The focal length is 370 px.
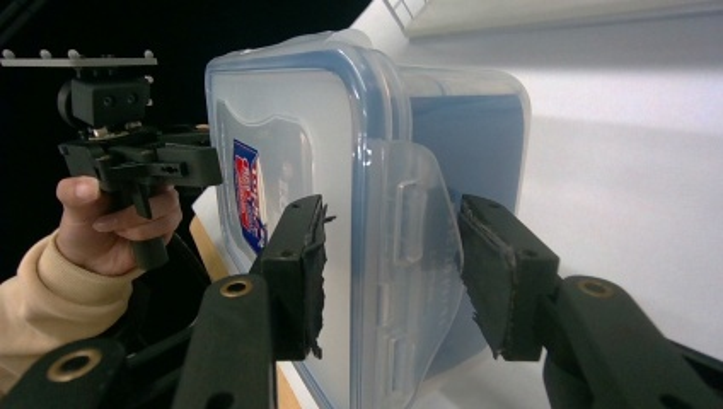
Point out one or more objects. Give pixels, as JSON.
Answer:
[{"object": "box", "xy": [299, 128]}]

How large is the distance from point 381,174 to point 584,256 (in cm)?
13.1

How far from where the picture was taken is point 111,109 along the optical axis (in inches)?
10.21

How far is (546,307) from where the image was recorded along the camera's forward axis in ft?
0.22

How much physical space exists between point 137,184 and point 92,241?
0.08 metres

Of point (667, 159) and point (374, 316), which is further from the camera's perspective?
point (667, 159)

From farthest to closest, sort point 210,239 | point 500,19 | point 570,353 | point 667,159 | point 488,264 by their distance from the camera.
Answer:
point 210,239, point 500,19, point 667,159, point 488,264, point 570,353

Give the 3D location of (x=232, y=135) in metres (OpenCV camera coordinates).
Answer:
(-0.078, -0.042, 0.227)

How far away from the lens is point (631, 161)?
176mm

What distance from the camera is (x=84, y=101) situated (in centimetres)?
24.8

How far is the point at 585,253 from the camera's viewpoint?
6.55 inches

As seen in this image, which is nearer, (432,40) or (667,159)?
(667,159)

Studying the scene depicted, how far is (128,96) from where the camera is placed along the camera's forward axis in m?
0.27

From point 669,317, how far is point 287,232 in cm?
14.7

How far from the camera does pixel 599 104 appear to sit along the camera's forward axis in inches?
8.05

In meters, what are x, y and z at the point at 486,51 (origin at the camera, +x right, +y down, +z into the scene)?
(0.102, -0.123, 0.299)

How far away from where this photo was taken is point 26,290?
0.999ft

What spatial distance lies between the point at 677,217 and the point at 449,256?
120mm
